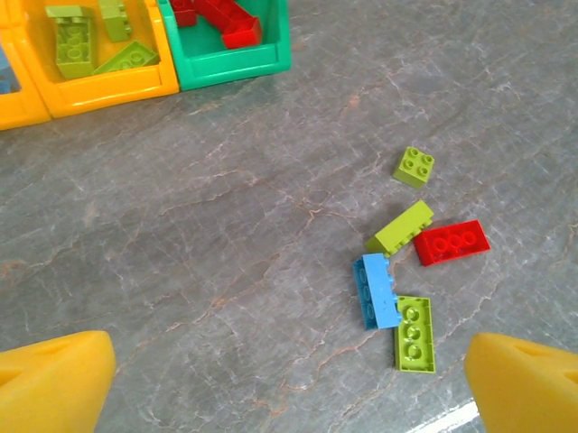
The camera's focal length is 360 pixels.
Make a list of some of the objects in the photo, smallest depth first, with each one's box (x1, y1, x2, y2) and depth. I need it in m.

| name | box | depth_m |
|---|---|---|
| blue toy brick | [353, 253, 402, 329] | 0.300 |
| green toy brick | [395, 296, 435, 373] | 0.312 |
| yellow plastic bin | [0, 4, 51, 131] | 0.314 |
| yellow plastic bin | [6, 0, 179, 117] | 0.314 |
| green toy brick | [366, 200, 434, 257] | 0.331 |
| red toy brick | [414, 220, 490, 266] | 0.342 |
| green plastic bin | [158, 0, 291, 90] | 0.348 |
| red toy brick | [222, 17, 262, 50] | 0.360 |
| green toy brick | [393, 147, 435, 189] | 0.367 |
| green toy brick | [56, 17, 97, 79] | 0.368 |
| green toy brick | [93, 41, 160, 75] | 0.379 |

